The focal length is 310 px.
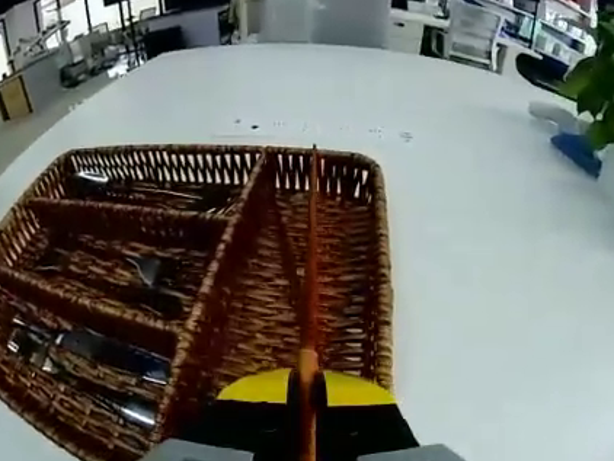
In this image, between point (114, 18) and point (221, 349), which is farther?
point (114, 18)

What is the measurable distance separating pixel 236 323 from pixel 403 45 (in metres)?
2.753

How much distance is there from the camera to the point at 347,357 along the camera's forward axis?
17.3cm

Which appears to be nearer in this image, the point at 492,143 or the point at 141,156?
the point at 141,156

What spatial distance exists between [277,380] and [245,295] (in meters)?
0.108

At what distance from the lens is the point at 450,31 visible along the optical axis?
1969 millimetres

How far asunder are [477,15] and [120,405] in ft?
9.857

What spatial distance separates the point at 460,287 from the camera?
8.49 inches

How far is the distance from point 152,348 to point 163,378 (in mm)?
21

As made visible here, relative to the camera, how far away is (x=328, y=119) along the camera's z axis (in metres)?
0.400

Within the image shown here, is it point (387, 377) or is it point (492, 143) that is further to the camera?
point (492, 143)

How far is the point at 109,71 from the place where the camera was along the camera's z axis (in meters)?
3.681

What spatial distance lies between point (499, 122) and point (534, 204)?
23.3 cm

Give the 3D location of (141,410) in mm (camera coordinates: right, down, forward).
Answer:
(-99, 109, 141)

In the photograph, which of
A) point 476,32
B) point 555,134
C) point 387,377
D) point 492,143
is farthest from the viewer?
point 476,32

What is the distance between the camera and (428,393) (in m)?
0.160

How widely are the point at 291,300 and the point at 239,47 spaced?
2.752ft

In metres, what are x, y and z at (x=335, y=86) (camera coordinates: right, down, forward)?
(0.051, -0.256, 0.501)

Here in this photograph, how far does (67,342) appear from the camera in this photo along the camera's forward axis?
0.535 ft

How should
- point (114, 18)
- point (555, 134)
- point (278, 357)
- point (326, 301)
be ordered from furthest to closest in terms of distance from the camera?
point (114, 18) > point (555, 134) > point (326, 301) > point (278, 357)

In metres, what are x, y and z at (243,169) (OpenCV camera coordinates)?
(-0.056, -0.055, 0.266)

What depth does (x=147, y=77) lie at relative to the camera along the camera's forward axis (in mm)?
607

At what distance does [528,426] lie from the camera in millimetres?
135
